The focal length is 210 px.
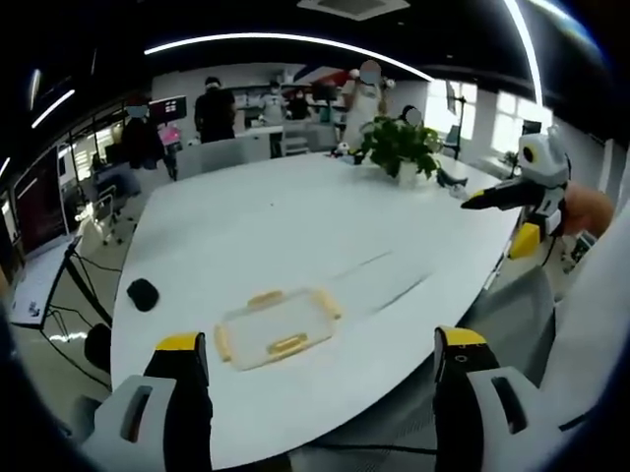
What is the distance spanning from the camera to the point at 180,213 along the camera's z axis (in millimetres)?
620

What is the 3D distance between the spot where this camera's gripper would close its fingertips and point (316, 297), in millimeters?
247

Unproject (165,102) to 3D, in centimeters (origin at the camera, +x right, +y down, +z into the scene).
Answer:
(-215.4, -187.0, 185.3)

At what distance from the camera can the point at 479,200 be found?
9.40 inches

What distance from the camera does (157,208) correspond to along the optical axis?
65.9 cm

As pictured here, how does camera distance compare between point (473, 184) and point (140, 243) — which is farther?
point (473, 184)

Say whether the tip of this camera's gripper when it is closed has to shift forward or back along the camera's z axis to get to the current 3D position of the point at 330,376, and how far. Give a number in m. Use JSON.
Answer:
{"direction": "forward", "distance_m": 0.120}

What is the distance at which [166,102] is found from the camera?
186.6 centimetres

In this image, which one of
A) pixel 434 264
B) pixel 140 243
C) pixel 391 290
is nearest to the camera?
pixel 391 290

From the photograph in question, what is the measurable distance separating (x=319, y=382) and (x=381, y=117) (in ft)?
3.30

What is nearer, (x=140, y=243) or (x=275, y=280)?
(x=275, y=280)

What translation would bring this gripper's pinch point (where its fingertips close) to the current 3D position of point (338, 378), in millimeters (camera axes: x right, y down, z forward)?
(28, 147, 117)

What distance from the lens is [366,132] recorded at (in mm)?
829

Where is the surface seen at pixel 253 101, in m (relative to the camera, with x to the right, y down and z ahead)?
(-1.563, -3.169, 3.998)

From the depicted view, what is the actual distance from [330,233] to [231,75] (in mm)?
5096

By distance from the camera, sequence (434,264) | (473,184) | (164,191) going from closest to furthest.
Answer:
(434,264) < (164,191) < (473,184)

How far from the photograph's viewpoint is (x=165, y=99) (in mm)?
1833

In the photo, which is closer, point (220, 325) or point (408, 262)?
point (220, 325)

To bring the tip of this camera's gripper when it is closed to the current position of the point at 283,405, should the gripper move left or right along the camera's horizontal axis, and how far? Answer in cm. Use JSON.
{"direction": "left", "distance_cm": 4.6}

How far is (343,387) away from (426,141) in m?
0.90

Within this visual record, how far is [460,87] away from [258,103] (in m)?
5.23

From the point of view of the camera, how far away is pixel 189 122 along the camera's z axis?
3396 mm

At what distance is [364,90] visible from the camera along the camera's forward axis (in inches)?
52.73

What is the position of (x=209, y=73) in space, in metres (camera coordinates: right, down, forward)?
(-2.481, -3.657, 3.093)

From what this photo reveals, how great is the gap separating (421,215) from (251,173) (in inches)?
30.52

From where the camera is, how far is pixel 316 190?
765mm

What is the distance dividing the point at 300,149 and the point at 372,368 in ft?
9.85
